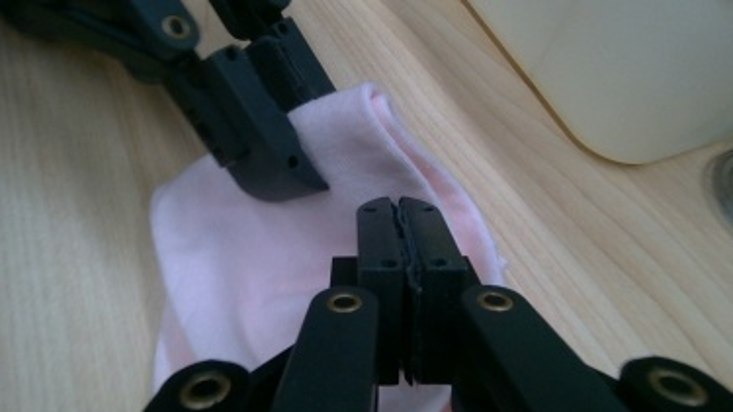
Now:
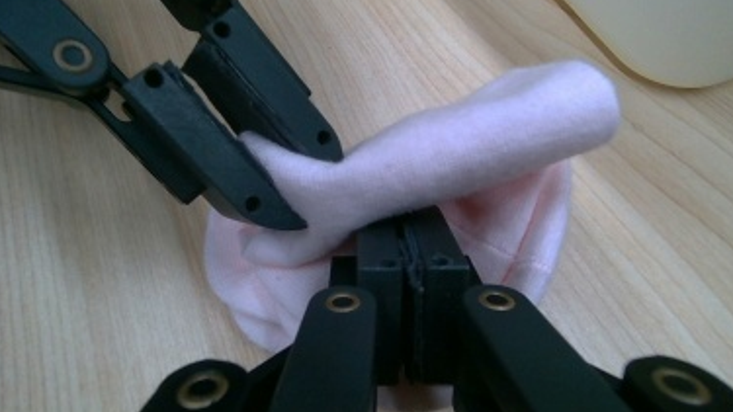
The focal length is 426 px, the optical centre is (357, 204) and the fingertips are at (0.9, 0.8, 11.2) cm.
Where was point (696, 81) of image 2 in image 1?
[639, 158]
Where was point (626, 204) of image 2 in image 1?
[577, 264]
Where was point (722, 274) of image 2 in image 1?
[653, 330]
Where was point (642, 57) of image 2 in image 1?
[594, 134]
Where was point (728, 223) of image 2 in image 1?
[658, 285]
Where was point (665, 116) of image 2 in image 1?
[609, 187]
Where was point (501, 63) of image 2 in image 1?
[472, 128]
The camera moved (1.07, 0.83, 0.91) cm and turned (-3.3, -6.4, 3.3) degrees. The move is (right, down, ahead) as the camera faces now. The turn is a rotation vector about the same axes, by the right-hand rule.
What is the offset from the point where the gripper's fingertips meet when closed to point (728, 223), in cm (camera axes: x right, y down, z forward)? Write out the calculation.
Same point in image 1: (658, 285)
Lens distortion: small
Corrected for the turn = (658, 285) rotated by (3.3, 6.4, -3.3) degrees = (737, 246)
Parallax in y = 246 - 223 = 23 px
Pixels from centre = 246 - 204 = 42 px
Depth = (focal length * move down - pixels from centre * move ahead) / parallax = (426 * 0.83 - 42 * 0.91) / 23 = (353.58 - 38.22) / 23 = 315.36 / 23 = 13.7 cm
Right of the camera: about 12.1 cm
Down from the camera: about 0.6 cm
From the fingertips = (right, down, depth) - fingertips = (12.1, 0.6, 13.7) - (0.9, 0.8, 11.2) = (11.2, -0.2, 2.5) cm
Would the fingertips close on that exact spot? no
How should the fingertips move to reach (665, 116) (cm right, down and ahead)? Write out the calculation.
Same point in image 1: (609, 187)
Lens distortion: small
Corrected for the turn = (609, 187) rotated by (3.3, 6.4, -3.3) degrees = (677, 143)
Parallax in y = 143 - 116 = 27 px
Pixels from centre = 143 - 204 = -61 px
Depth = (focal length * move down - pixels from centre * move ahead) / parallax = (426 * 0.83 - (-61) * 0.91) / 27 = (353.58 - (-55.51)) / 27 = 409.09 / 27 = 15.2 cm
Right of the camera = (x - centre x) * depth / focal length = (665 - 357) * 15.2 / 426 = 11.0 cm
Down from the camera = (y - centre y) * depth / focal length = (116 - 204) * 15.2 / 426 = -3.1 cm
From the fingertips = (right, down, depth) - fingertips = (11.0, -3.1, 15.2) - (0.9, 0.8, 11.2) = (10.1, -3.9, 4.0) cm
Would the fingertips close on that exact spot? no
